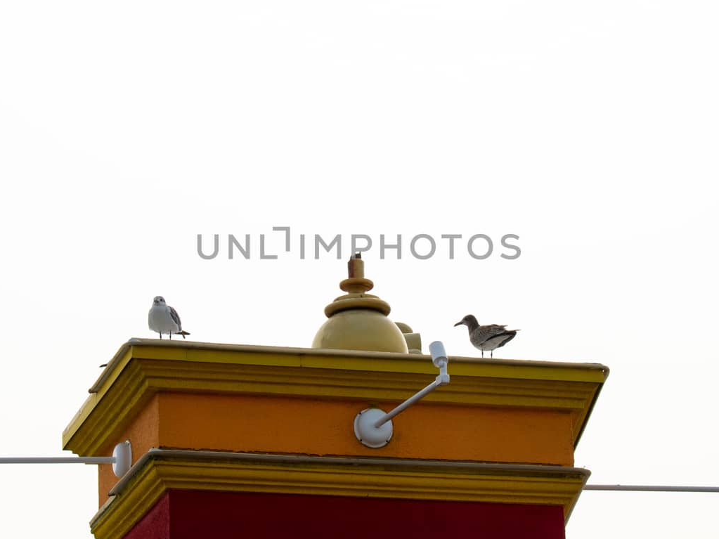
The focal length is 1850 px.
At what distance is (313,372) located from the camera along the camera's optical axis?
1219 cm

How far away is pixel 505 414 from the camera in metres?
12.7

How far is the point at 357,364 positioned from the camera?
1228 cm

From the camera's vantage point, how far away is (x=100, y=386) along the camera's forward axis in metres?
12.7

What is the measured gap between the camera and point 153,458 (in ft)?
38.7

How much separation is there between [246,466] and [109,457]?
146cm

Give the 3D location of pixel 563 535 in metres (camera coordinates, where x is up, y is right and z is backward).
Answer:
(-1.80, 1.38, -12.54)

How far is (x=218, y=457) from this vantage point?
38.9ft

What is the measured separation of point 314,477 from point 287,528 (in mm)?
374

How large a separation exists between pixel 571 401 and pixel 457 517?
1.16m

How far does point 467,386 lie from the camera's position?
12.5 meters

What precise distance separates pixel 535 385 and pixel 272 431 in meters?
1.87

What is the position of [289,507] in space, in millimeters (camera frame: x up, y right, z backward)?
(-1541, -451, -12022)

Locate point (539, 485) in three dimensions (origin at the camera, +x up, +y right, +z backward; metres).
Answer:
(-1.46, 1.21, -12.49)

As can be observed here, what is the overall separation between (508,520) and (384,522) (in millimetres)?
877

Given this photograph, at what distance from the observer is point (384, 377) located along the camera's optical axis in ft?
40.5

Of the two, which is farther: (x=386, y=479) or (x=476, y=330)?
(x=476, y=330)

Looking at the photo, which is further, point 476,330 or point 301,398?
point 476,330

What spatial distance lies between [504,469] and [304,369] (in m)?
1.52

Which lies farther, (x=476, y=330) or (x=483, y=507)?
(x=476, y=330)

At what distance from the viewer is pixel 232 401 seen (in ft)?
39.9
